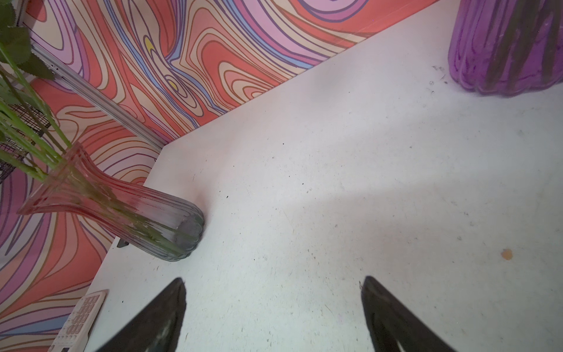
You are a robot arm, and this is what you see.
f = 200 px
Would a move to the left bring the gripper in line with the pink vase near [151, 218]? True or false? True.
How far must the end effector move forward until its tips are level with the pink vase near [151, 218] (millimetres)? 185
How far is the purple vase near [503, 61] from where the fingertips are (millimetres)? 280
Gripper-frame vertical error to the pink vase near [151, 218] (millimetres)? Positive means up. -105
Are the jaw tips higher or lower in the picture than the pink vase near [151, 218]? Lower.
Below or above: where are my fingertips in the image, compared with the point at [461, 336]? Above.
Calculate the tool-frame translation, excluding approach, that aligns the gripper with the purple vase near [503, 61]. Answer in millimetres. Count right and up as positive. (221, 94)
